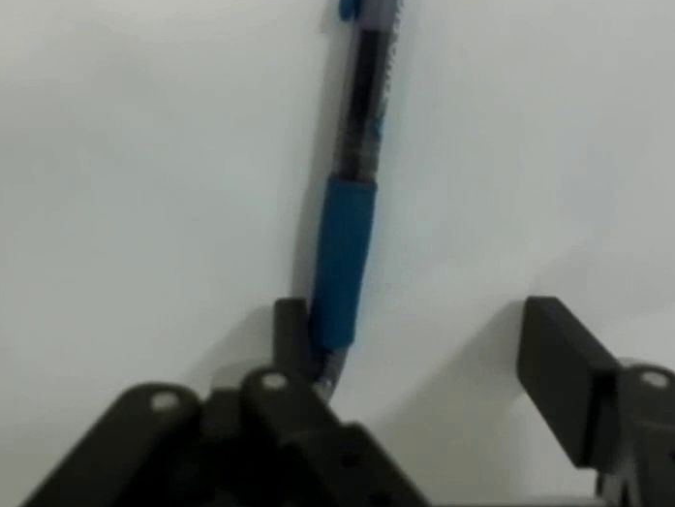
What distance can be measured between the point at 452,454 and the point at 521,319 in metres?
0.037

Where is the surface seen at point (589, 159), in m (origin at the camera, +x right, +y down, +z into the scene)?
(0.054, -0.020, 0.158)

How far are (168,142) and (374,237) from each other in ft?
0.165

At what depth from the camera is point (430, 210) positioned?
0.522 feet

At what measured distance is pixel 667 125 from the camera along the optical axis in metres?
0.157

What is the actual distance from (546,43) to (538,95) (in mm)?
11

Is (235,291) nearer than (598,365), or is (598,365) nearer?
(598,365)

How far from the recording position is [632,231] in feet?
0.531

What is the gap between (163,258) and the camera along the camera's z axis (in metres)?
0.159

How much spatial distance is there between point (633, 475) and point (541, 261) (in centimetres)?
7.2

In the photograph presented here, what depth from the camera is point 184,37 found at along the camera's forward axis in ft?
0.488

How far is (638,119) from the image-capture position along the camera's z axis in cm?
15.6

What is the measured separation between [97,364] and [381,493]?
0.098 meters

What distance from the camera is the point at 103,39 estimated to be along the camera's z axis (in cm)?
14.8

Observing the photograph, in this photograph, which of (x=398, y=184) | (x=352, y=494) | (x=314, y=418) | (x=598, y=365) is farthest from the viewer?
(x=398, y=184)

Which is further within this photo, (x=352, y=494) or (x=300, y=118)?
(x=300, y=118)

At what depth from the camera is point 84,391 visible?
0.166m

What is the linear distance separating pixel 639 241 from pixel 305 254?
74 millimetres

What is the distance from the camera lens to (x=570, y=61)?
153mm

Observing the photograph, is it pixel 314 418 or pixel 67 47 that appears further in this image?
pixel 67 47

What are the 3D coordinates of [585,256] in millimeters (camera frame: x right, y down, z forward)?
(55, 1, 163)

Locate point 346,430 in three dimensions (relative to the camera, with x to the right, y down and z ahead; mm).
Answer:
(1, 26, 102)

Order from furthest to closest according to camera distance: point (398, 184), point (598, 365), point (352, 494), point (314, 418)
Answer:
point (398, 184) → point (598, 365) → point (314, 418) → point (352, 494)
